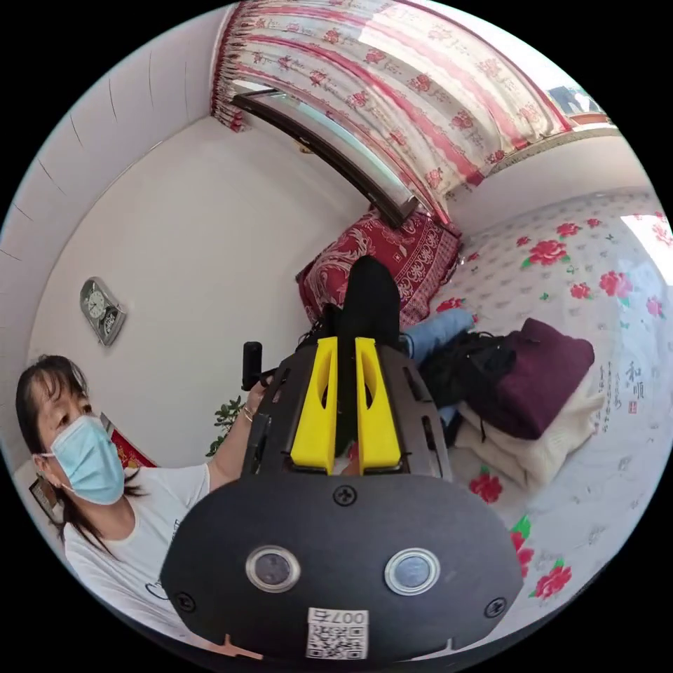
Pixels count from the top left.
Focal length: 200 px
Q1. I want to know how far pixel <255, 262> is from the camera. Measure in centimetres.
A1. 132.9 cm

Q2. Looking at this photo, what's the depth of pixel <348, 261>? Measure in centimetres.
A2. 107.8 cm

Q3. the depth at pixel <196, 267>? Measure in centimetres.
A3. 110.9 cm

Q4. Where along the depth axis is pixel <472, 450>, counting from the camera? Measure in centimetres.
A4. 44.5 cm

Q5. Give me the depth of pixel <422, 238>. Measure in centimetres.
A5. 116.3 cm

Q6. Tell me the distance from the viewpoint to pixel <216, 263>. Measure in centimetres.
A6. 119.3 cm

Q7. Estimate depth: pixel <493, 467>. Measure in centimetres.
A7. 35.8 cm

